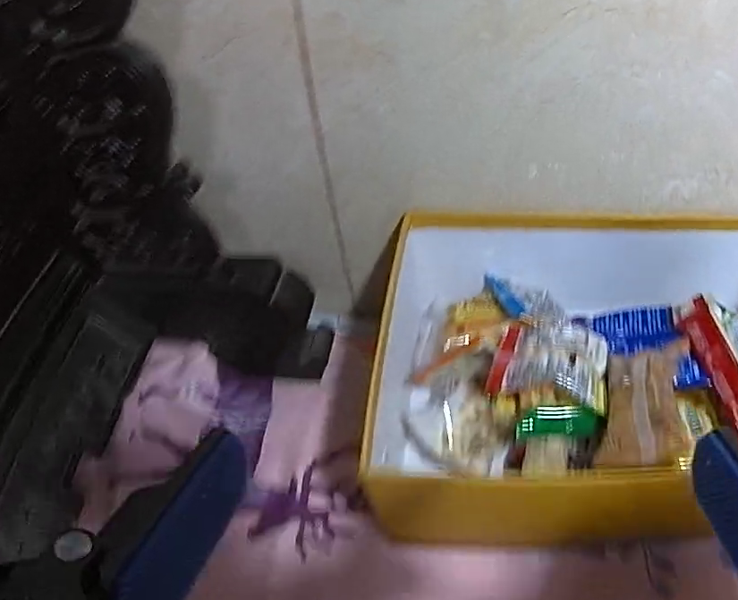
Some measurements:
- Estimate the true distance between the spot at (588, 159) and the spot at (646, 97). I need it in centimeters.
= 7
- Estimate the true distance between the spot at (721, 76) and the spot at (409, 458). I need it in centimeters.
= 36
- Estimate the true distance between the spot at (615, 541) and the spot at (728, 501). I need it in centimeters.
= 28
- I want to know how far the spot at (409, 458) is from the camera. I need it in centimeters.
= 40
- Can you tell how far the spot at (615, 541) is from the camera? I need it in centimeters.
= 31
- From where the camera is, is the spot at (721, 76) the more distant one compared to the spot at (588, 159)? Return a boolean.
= false
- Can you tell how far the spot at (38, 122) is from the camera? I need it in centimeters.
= 33
